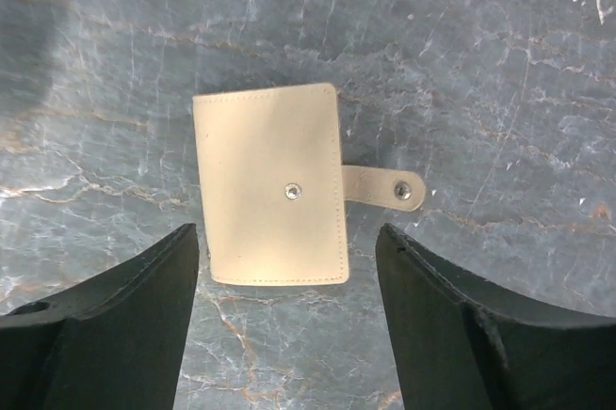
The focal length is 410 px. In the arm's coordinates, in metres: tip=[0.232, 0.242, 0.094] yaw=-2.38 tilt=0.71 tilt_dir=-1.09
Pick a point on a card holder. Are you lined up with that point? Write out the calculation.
Card holder: at (278, 184)
Spot straight below the gripper: (259, 192)
Error right in the picture ≈ 0.010 m
Error up in the picture ≈ 0.004 m
Picture right, in the arm's axes = (cos(yaw), sin(yaw)) = (cos(-2.38), sin(-2.38)) = (-0.724, -0.690)
Picture up, in the arm's axes = (-sin(yaw), cos(yaw)) = (0.690, -0.724)
Move = error right × picture right + error up × picture up = 0.010 × (-0.724, -0.690) + 0.004 × (0.690, -0.724) = (-0.004, -0.010) m
Goal = tip + move = (0.232, 0.242) + (-0.004, -0.010) = (0.228, 0.232) m
Length of the move = √((-0.004)² + (-0.010)²) = 0.011 m
Lined up (within 0.02 m)? 0.011 < 0.02, so yes
